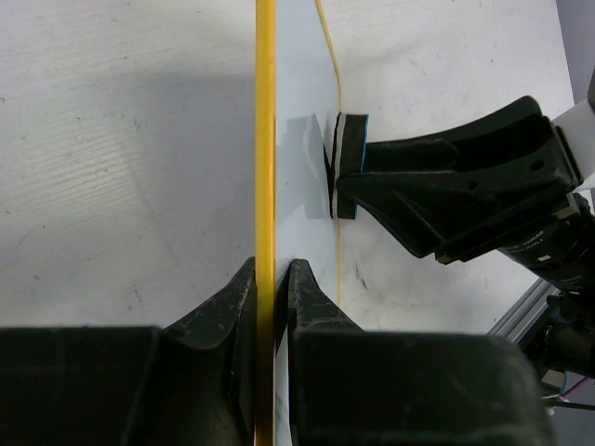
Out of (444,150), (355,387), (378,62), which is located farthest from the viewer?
(378,62)

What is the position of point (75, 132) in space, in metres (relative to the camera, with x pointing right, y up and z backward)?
(-0.128, 0.056, -0.215)

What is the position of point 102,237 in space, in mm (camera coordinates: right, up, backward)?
(-116, -7, -225)

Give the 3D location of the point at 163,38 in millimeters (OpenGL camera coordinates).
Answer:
(-84, 124, -239)

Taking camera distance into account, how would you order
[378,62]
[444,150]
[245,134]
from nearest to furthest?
[444,150]
[245,134]
[378,62]

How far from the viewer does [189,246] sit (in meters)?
0.253

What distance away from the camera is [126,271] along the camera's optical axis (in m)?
0.233

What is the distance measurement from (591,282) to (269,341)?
0.837 feet

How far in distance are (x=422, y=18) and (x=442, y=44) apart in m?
0.038

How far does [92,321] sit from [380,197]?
0.641ft

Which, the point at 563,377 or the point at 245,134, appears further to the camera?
the point at 563,377

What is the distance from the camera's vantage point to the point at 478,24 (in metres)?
0.417

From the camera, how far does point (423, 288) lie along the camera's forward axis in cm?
38.1

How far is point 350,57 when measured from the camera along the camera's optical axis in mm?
321

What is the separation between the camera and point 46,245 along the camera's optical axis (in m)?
0.210

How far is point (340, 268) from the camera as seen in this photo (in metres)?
0.321

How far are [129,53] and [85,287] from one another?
0.489ft

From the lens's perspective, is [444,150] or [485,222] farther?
[444,150]

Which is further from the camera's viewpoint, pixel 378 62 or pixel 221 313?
pixel 378 62

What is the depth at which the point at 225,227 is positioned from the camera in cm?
26.6

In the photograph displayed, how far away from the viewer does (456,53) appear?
398 mm

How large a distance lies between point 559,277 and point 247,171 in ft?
0.770

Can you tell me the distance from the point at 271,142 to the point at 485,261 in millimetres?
402
